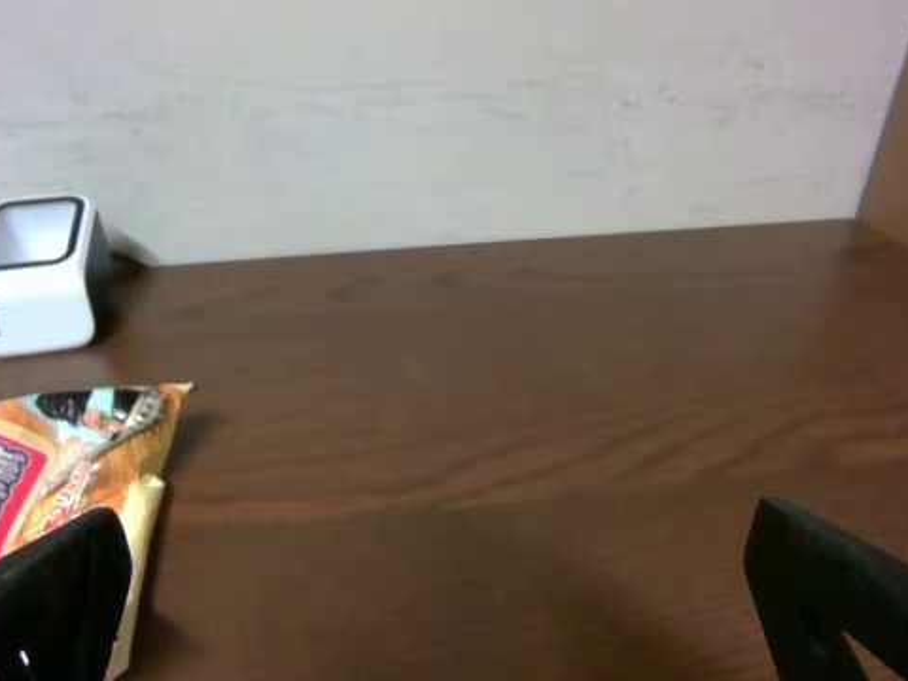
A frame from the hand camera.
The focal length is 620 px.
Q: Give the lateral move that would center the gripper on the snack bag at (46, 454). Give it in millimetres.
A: 184 millimetres left
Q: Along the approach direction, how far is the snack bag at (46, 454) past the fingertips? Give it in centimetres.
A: 17.0 centimetres
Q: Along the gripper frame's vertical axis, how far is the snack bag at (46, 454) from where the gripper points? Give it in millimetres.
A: 102 millimetres down
